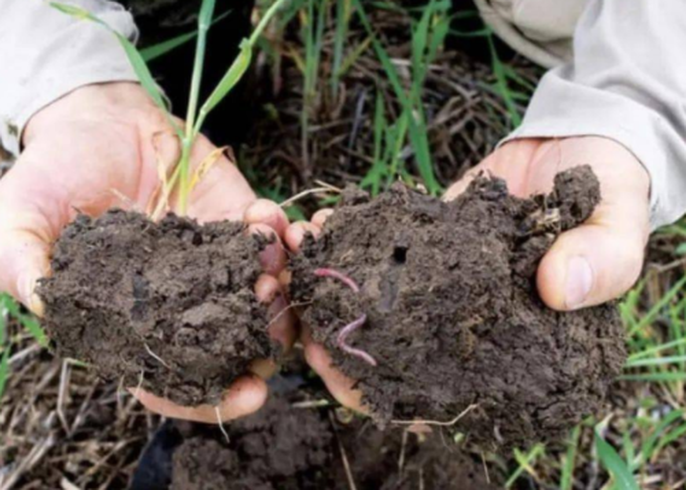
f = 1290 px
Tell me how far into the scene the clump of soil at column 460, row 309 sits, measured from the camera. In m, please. About 0.523 m
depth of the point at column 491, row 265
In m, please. About 0.522 m
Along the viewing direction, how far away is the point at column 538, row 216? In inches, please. About 21.3 in
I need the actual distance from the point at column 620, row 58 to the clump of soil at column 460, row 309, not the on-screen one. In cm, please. About 18.2 cm
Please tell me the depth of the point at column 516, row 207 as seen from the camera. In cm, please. About 54.6 cm
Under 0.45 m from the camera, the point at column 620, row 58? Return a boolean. False
